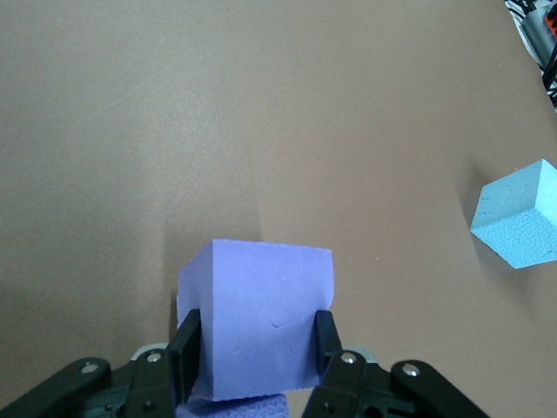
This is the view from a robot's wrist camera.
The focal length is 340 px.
(1) Please compute the straight-line distance between pixel (x=3, y=189) and the purple block at (x=257, y=318). Answer in a sentence.
Solution: The distance is about 15.7 centimeters.
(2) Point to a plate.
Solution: I can't find the plate in this picture.
